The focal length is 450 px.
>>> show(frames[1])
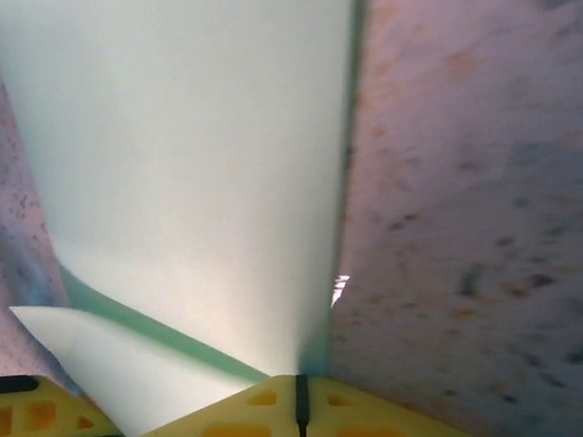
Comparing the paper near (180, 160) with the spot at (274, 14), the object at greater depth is the paper near (180, 160).
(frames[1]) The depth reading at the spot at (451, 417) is 73 millimeters.
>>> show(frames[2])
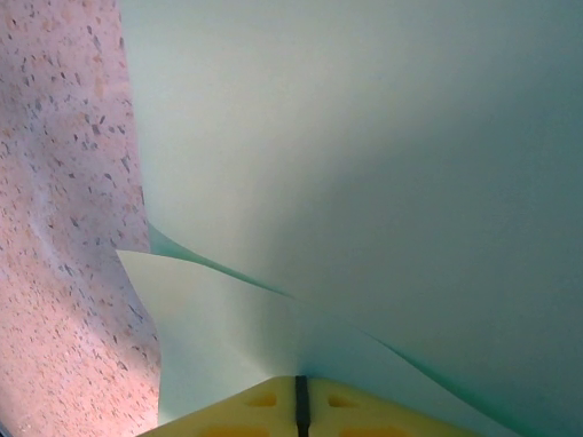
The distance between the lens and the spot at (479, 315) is 61 millimeters.
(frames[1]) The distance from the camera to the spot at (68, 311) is 147 millimeters.
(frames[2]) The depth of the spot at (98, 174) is 117 millimeters.
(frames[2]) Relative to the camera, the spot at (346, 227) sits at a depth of 70 millimeters.
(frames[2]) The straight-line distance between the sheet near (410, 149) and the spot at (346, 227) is 17 millimeters.
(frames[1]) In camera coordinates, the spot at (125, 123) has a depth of 99 millimeters.
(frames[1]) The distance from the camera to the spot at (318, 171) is 72 millimeters.
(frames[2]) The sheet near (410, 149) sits 59 millimeters from the camera.
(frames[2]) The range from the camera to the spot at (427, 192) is 60 millimeters.
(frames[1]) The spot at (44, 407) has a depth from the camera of 160 millimeters.
